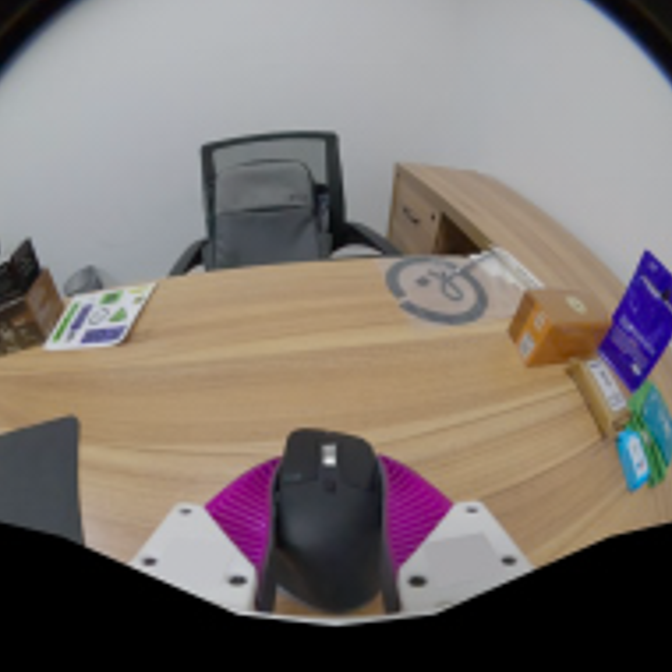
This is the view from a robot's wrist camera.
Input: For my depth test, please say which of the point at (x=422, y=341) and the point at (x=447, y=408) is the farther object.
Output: The point at (x=422, y=341).
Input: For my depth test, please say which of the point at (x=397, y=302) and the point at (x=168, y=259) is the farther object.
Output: The point at (x=168, y=259).
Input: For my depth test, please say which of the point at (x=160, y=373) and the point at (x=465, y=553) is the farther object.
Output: The point at (x=160, y=373).
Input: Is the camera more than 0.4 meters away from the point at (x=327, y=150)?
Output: Yep.
